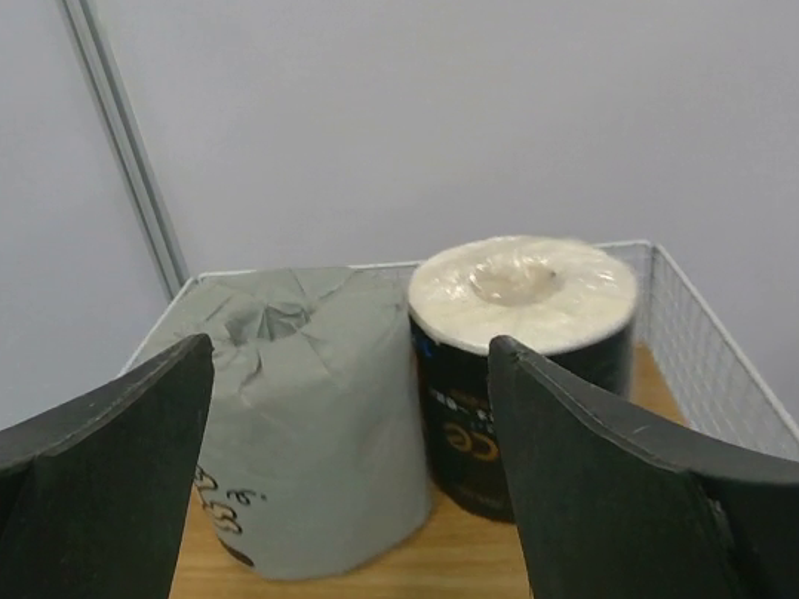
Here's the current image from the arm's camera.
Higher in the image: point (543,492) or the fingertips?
The fingertips are higher in the image.
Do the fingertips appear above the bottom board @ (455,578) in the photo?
Yes.
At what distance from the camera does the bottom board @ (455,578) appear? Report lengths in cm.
Relative to the camera, the bottom board sits at a depth of 24.6 centimeters.
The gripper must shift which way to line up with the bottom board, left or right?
To bring the tool in line with the bottom board, nudge it right.
